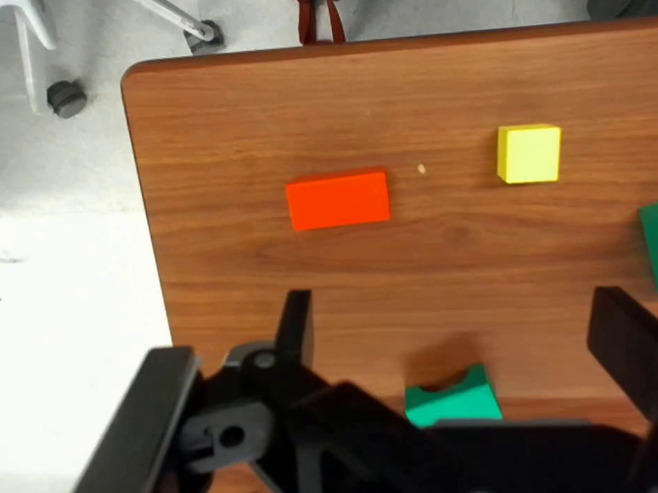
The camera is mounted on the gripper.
> Need to know how much deeper the spot at [173, 96] is than the spot at [554, 132]. Measure in centimeters. Answer in a sentence.
Compared with the spot at [554, 132], the spot at [173, 96] is farther from the lens by 6.1 cm.
> Any table in view?
Yes
> What's the range from the camera to the orange block at pixel [340, 200], in centimeters? Answer in a sentence. If something is missing from the image, reply "None".
The camera is separated from the orange block at pixel [340, 200] by 30.1 cm.
